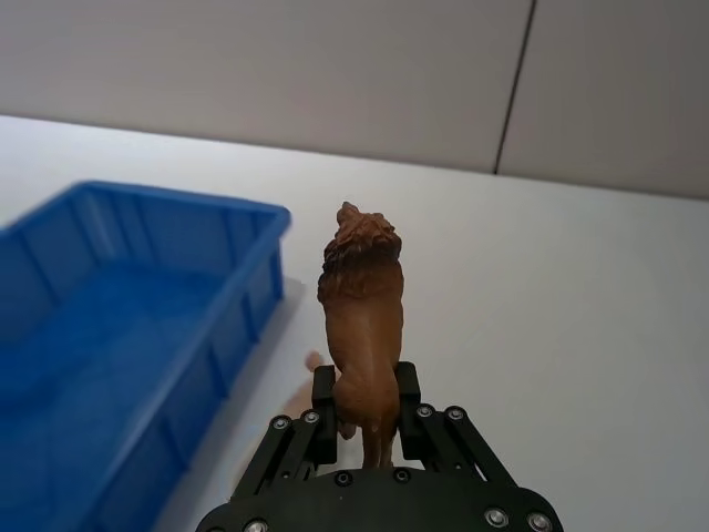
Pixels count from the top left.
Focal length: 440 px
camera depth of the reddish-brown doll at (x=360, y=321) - 6 inches.
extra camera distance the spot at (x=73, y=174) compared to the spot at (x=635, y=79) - 3 inches.
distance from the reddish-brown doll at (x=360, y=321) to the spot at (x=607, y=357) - 9 inches.
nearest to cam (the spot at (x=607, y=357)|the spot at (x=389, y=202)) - The spot at (x=607, y=357).
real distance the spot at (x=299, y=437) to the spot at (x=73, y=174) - 20 inches.
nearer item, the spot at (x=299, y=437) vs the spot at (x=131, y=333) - The spot at (x=299, y=437).
